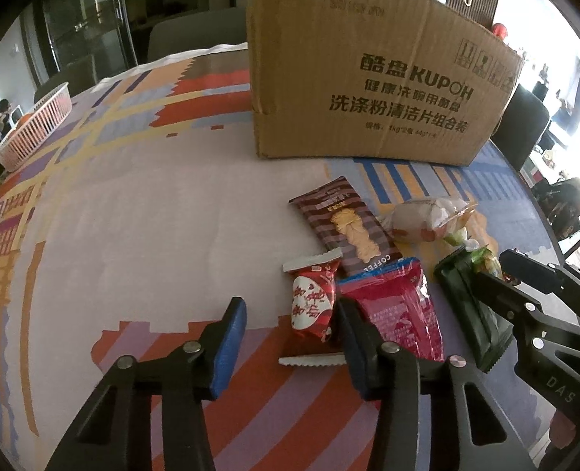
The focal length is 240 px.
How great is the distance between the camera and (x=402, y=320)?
0.345ft

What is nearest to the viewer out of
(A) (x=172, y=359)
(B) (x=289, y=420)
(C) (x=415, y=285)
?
(A) (x=172, y=359)

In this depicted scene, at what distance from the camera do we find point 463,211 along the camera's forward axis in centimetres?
10.8

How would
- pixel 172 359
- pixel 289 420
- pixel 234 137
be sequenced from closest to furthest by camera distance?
pixel 172 359, pixel 289 420, pixel 234 137

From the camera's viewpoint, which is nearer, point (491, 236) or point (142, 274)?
point (142, 274)

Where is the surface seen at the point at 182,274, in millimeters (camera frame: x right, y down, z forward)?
(-66, 24, 133)

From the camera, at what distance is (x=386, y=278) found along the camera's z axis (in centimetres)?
12.2

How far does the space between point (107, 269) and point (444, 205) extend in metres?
0.222

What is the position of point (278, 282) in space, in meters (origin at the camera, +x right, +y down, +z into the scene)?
(-0.007, 0.027, 0.134)

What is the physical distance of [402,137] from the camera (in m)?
0.169

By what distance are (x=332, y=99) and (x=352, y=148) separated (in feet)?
0.165

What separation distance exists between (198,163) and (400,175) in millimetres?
175

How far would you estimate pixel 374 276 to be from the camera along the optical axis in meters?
0.124

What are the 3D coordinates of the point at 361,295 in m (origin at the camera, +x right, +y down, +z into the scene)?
(0.037, 0.031, 0.115)

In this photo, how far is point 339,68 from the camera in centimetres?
11.7

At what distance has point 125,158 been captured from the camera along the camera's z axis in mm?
192

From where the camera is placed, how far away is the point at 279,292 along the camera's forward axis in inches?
5.15

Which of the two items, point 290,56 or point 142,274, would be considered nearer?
point 290,56

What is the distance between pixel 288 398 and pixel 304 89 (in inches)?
7.08

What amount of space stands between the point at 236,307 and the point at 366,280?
69 millimetres

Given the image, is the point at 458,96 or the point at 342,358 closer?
the point at 342,358

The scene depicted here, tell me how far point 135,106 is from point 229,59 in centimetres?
21.0

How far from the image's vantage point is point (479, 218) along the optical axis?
0.169m
